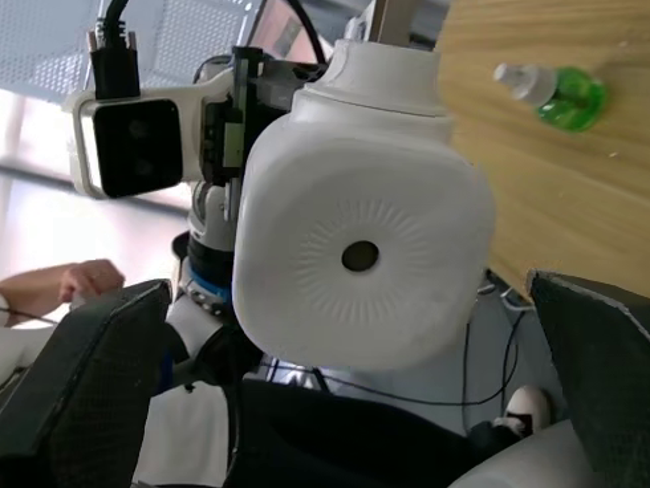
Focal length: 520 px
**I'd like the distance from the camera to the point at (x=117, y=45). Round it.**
about 20 centimetres

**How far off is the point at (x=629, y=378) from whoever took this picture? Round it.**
about 7 centimetres

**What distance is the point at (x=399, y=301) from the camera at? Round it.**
about 11 centimetres

